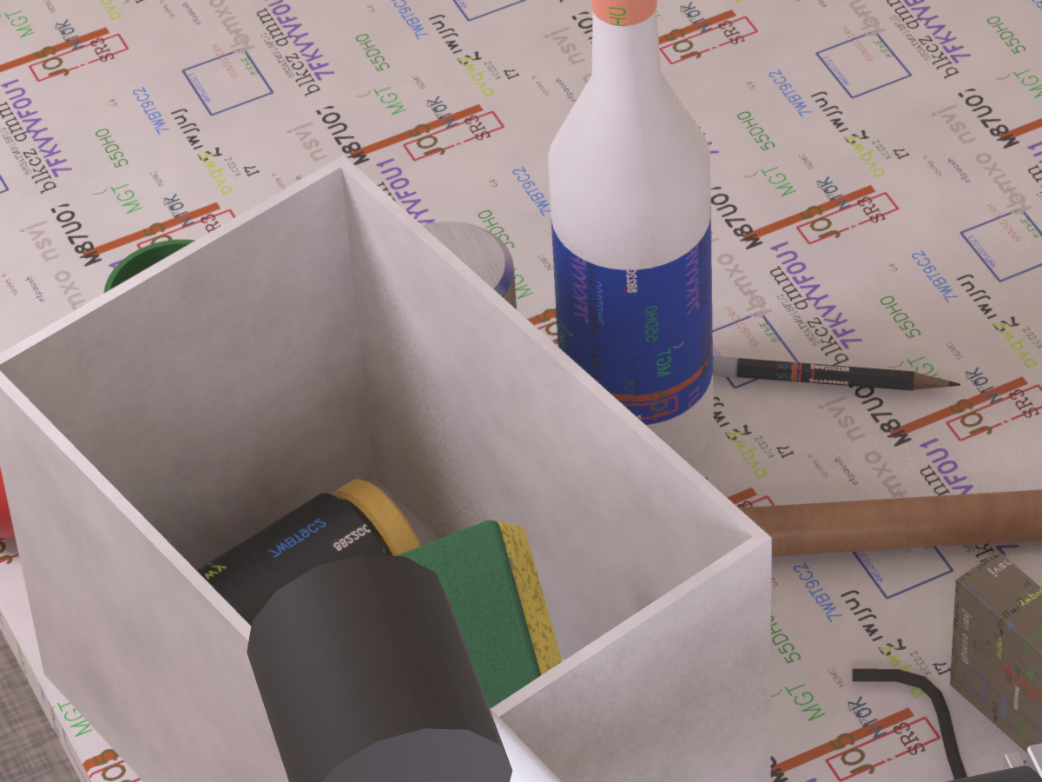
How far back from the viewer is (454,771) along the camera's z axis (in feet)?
4.540

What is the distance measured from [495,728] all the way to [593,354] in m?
0.584

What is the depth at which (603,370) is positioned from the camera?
196.6 centimetres

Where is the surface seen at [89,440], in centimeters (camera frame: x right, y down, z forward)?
(-19.7, 2.3, 186.3)

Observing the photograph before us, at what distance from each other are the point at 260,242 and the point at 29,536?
170 millimetres

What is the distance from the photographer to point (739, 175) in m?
2.160

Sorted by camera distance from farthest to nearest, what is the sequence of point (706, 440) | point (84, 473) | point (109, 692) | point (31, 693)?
point (31, 693), point (706, 440), point (109, 692), point (84, 473)

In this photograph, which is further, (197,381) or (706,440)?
(706,440)

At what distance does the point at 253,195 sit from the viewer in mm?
2165

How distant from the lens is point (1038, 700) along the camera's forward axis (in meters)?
1.862

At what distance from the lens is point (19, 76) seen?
2234 mm

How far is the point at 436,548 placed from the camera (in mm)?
1786

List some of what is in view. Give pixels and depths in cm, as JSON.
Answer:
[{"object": "pencil", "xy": [825, 374], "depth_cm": 205.1}]

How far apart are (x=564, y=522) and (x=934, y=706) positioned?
202 millimetres

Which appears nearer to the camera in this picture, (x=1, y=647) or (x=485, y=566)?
(x=485, y=566)

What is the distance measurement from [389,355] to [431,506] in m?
0.092

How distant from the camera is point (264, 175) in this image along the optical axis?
85.62 inches

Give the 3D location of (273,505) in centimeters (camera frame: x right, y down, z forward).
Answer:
(-12.1, 5.6, 198.4)
